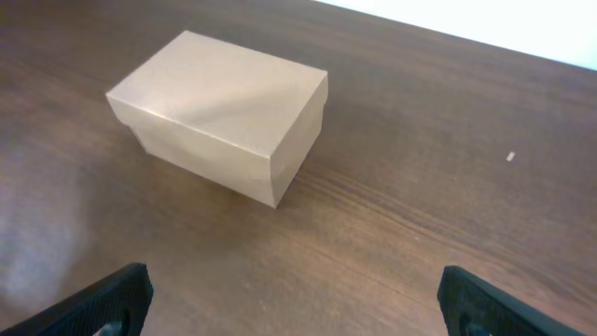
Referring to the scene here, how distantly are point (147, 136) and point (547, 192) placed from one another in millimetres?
480

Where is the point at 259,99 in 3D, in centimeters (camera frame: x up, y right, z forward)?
(6.9, -3.6, 30.7)

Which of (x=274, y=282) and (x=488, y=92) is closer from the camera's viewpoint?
(x=274, y=282)

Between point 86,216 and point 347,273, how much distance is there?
0.986 feet

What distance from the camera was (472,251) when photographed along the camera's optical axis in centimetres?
32.0

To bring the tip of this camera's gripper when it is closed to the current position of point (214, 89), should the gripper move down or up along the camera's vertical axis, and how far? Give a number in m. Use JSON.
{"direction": "up", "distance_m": 0.117}

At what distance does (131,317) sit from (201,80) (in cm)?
28.0

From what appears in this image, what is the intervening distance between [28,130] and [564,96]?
791mm

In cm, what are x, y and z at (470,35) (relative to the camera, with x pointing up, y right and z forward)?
(23.9, 31.9, 54.7)

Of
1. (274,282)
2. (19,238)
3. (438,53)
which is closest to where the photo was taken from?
(274,282)

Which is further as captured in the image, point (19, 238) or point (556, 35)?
point (556, 35)

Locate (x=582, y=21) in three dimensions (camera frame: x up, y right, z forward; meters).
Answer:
(0.226, 0.444, 0.466)

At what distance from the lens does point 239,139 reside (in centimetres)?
27.7

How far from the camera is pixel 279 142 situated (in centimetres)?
27.4

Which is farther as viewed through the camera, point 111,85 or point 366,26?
point 366,26

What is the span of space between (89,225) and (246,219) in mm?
178

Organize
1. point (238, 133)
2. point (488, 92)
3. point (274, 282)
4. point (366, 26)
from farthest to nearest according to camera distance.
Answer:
point (366, 26) → point (488, 92) → point (274, 282) → point (238, 133)

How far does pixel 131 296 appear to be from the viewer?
0.09 metres

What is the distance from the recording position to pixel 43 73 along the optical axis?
494 millimetres

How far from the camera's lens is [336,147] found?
40.3cm

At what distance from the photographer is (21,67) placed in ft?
1.65

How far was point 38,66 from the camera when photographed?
0.50 metres

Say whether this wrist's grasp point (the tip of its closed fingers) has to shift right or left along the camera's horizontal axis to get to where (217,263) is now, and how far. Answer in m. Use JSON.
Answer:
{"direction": "left", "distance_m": 0.081}

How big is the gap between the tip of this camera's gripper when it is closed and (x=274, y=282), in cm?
22.4

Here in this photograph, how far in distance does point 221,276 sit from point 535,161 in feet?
1.36

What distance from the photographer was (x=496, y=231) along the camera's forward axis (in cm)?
33.3

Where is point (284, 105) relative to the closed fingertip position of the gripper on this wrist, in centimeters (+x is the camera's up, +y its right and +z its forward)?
(9.7, -1.2, 20.8)
